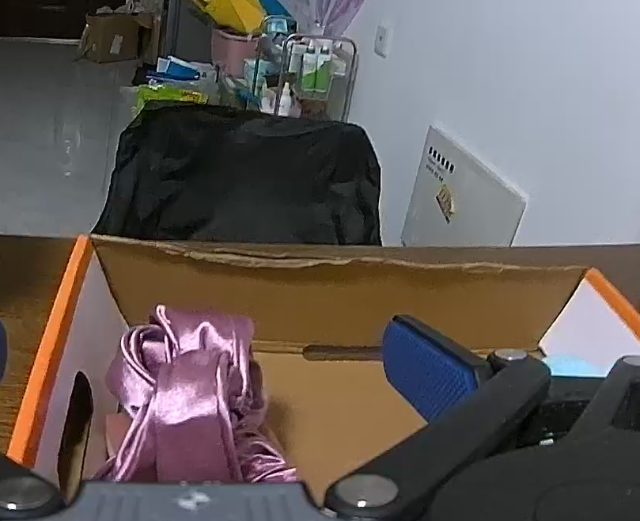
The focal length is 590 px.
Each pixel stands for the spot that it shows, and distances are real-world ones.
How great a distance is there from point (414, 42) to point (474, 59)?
0.30 m

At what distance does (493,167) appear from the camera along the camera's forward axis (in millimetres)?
1234

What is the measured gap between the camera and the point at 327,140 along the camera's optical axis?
110.9 centimetres

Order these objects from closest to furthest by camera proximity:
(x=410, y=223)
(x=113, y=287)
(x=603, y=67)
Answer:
1. (x=113, y=287)
2. (x=603, y=67)
3. (x=410, y=223)

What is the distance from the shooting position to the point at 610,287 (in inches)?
14.17

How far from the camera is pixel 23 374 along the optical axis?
0.962ft

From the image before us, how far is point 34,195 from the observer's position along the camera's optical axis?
2.00 meters

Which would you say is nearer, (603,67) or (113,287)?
(113,287)

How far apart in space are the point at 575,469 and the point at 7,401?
0.28 metres

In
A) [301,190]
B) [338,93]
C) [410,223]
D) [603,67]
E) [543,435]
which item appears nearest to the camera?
[543,435]

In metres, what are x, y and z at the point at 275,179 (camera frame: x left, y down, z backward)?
(0.084, -0.154, -1.118)

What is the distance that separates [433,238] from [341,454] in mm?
1176

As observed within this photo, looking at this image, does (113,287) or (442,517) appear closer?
(442,517)

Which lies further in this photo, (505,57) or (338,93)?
(338,93)

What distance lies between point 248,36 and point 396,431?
2.21m

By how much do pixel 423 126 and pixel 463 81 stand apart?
208 millimetres

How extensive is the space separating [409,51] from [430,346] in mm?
1573

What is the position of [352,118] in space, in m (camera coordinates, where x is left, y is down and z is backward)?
(-0.115, -0.467, -1.936)

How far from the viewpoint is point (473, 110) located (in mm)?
1298

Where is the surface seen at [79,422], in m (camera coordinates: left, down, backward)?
(0.100, 0.073, -0.234)

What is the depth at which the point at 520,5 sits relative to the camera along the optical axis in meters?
1.10

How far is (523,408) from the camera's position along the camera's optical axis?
89mm

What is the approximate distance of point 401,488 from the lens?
0.224 feet
